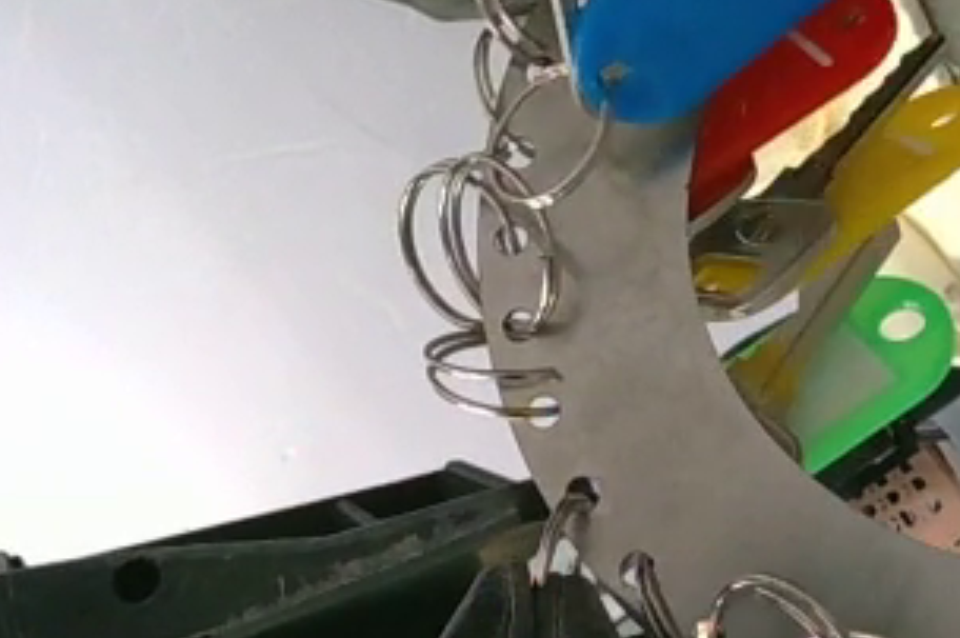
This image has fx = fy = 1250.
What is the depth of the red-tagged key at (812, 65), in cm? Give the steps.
Physical span ≈ 2.9 cm
Endpoints: (693, 172), (886, 0)
Span in the image = sqrt((886 - 693)^2 + (172 - 0)^2) = 259 px
Depth = focal length * physical span / span in the image = 1250 * 2.9 / 259 = 14.0 cm
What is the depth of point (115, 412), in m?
0.830
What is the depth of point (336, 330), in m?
0.842
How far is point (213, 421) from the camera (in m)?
0.849
